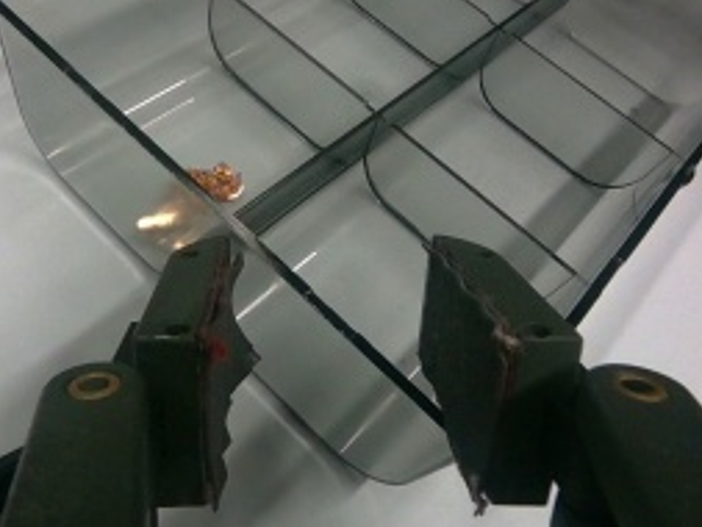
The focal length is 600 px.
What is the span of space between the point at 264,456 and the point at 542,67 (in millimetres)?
165

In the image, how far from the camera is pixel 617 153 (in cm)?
20.6

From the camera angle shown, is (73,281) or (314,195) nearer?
(73,281)

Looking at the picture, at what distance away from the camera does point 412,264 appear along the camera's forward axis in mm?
160

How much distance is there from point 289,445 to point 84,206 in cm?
7.6

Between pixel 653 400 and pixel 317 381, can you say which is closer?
pixel 653 400

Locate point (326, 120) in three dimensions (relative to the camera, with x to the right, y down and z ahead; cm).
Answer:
(-0.7, -3.9, 16.5)

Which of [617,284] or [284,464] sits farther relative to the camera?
[617,284]

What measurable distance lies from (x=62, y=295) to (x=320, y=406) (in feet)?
0.209

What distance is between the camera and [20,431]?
0.369 feet

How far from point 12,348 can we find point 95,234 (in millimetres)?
33

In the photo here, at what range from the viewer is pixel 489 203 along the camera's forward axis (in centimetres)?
17.9

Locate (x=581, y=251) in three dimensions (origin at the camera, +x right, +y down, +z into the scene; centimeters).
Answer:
(6.4, -0.3, 18.0)

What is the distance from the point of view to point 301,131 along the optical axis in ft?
0.561

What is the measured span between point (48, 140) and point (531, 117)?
147 mm

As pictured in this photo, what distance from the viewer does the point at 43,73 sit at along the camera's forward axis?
0.111 m

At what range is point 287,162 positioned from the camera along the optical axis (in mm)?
164

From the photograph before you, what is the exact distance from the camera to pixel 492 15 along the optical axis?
0.229 metres

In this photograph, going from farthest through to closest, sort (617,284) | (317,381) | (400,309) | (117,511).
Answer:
(617,284) > (400,309) > (317,381) > (117,511)

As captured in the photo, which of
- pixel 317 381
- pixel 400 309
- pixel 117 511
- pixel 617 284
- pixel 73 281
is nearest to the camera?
pixel 117 511

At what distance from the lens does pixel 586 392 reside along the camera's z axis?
0.073 m

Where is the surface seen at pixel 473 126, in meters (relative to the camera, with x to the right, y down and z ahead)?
(0.037, -0.043, 0.193)

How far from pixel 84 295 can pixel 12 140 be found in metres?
0.050
